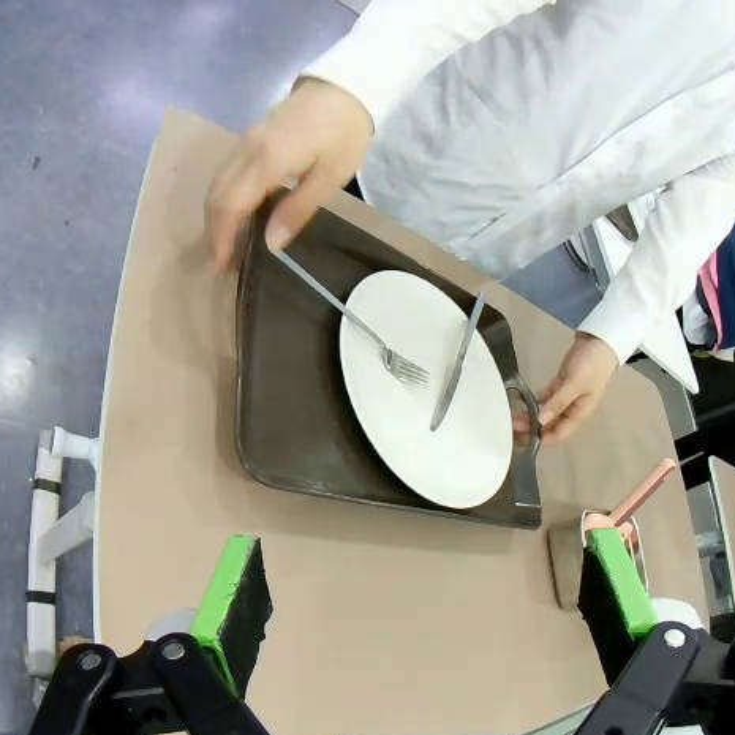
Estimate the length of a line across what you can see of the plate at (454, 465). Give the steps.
Real size ≈ 25.1 cm
Edges: (370, 277), (482, 502)
Size in the image = sqrt((482 - 370)^2 + (502 - 277)^2) = 251 px
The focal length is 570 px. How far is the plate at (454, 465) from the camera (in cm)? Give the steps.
Depth = focal length * real size / size in the image = 570 * 25.1 / 251 = 57.0 cm
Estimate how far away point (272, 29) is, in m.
2.08
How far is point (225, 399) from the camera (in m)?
0.42
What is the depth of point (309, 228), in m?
0.54
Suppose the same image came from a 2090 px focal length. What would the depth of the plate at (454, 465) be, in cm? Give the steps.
Depth = focal length * real size / size in the image = 2090 * 25.1 / 251 = 209.0 cm
